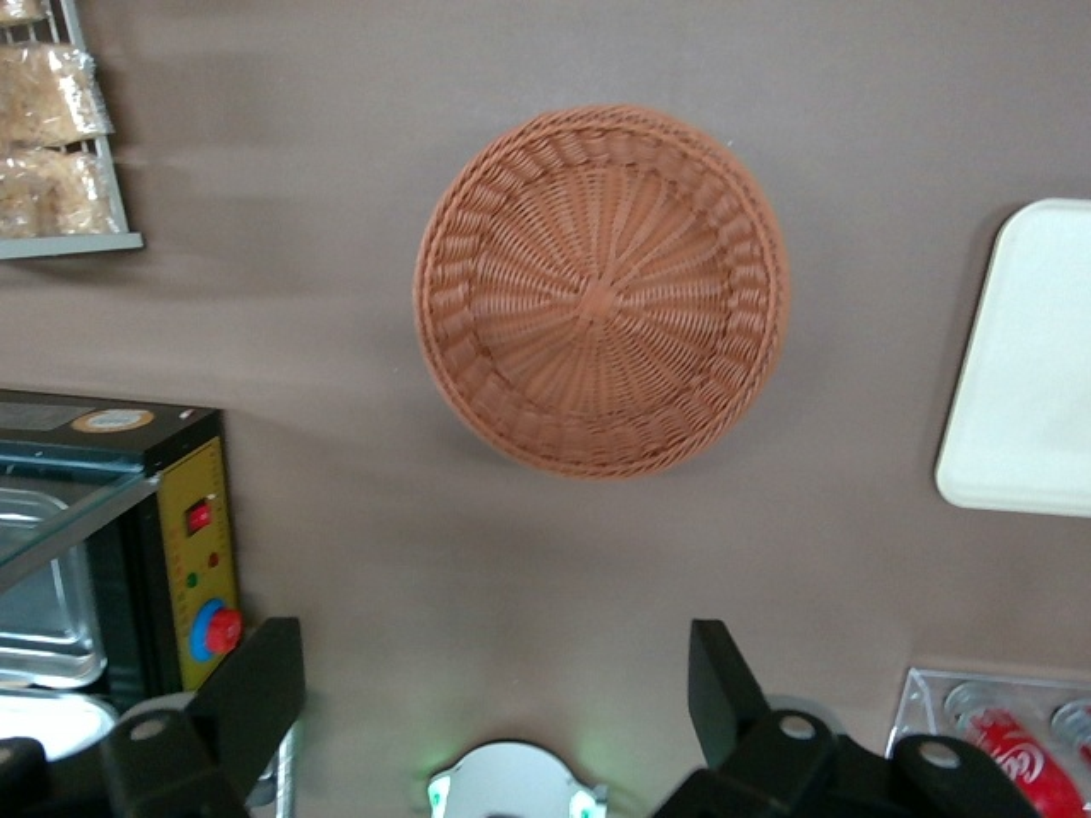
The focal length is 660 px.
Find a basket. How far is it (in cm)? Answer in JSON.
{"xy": [600, 288], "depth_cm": 55.5}
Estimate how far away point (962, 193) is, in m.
0.525
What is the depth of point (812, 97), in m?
0.511
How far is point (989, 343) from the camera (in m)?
0.557
